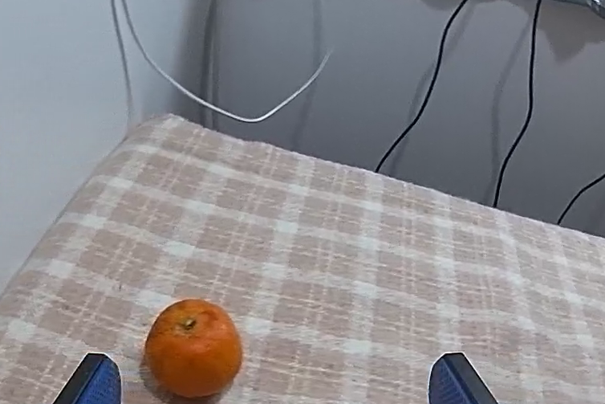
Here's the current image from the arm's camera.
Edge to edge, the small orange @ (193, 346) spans 3.9 centimetres.
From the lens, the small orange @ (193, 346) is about 17.9 centimetres away.
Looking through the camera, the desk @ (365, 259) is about 27.4 centimetres away.
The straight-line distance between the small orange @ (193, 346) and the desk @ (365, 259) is 12.7 centimetres.
